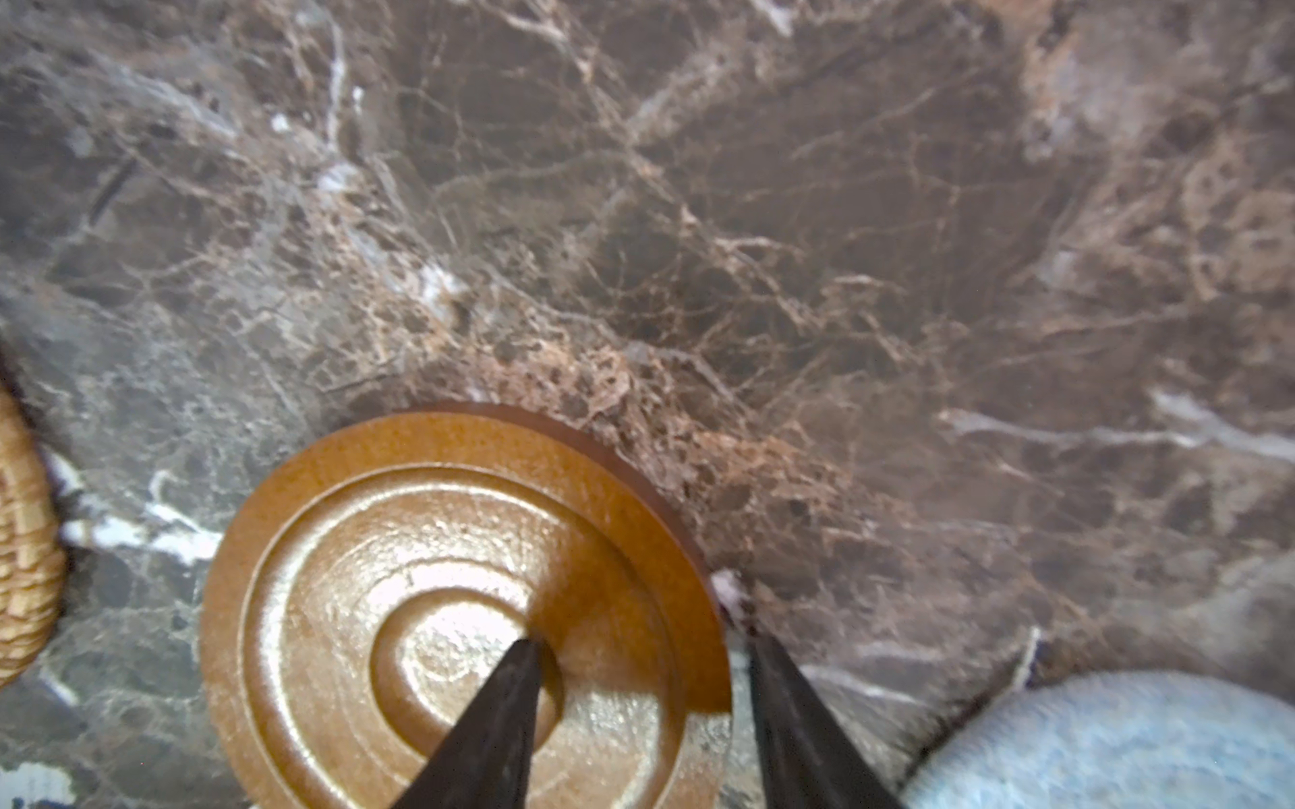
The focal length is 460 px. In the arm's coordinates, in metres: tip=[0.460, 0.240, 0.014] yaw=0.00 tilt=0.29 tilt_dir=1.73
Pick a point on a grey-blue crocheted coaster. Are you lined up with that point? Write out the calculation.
Grey-blue crocheted coaster: at (1135, 739)
Spot straight below the gripper: (644, 665)
Error right in the picture ≈ 0.097 m
Error up in the picture ≈ -0.009 m
Picture right, in the arm's axes = (cos(yaw), sin(yaw)) = (cos(0.00), sin(0.00)) = (1.000, 0.000)
Picture up, in the arm's axes = (-sin(yaw), cos(yaw)) = (0.000, 1.000)
Move = error right · picture right + error up · picture up = 0.097 · (1.000, 0.000) + (-0.009) · (0.000, 1.000) = (0.097, -0.009) m
Goal = tip + move = (0.460, 0.240) + (0.097, -0.009) = (0.557, 0.231) m
Length of the move = √(0.097² + (-0.009)²) = 0.097 m
Lined up (within 0.02 m)? 0.097 ≥ 0.02, so no
